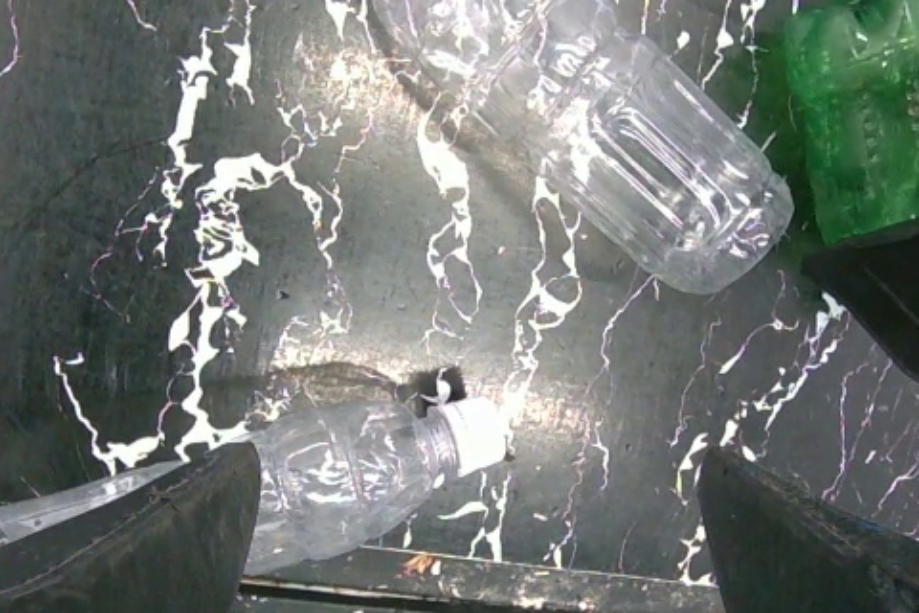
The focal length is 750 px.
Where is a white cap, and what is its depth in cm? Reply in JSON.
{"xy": [477, 426], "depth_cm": 30.9}
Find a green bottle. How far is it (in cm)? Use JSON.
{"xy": [866, 79], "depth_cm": 29.9}
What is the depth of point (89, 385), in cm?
29.5
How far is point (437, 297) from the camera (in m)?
0.327
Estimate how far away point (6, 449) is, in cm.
29.3
